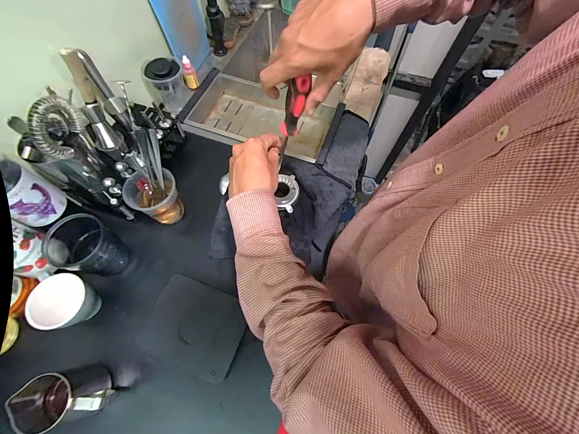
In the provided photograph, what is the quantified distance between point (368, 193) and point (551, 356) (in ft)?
5.314

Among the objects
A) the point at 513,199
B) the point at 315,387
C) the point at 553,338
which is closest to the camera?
the point at 553,338

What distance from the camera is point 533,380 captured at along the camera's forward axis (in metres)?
0.132

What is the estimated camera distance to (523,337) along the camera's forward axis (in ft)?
0.472

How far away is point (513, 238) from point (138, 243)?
55.9cm

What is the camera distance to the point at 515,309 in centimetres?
15.2

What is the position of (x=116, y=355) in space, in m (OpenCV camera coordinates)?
(-0.292, 0.233, 0.440)

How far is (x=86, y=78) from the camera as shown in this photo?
1.415 ft

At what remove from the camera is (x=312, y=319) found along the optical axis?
0.285 m

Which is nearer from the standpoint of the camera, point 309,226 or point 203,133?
point 309,226

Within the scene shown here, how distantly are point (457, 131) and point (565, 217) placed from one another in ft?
0.504

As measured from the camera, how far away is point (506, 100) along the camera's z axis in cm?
20.9

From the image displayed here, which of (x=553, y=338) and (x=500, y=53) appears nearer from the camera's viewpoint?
(x=553, y=338)

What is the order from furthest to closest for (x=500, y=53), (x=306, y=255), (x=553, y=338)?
(x=500, y=53) > (x=306, y=255) > (x=553, y=338)

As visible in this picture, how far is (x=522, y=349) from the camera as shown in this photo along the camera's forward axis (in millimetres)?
143

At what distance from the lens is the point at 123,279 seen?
1.555 feet

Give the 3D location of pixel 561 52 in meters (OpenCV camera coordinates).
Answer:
(0.184, -0.111, 0.177)

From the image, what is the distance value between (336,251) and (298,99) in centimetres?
25.4

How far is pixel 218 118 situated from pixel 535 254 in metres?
0.724

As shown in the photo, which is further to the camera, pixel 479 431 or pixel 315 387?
pixel 315 387

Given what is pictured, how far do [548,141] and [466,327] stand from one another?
0.129 meters

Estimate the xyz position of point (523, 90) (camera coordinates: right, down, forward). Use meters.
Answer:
(0.176, -0.095, 0.196)

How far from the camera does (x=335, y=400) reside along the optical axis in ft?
0.695
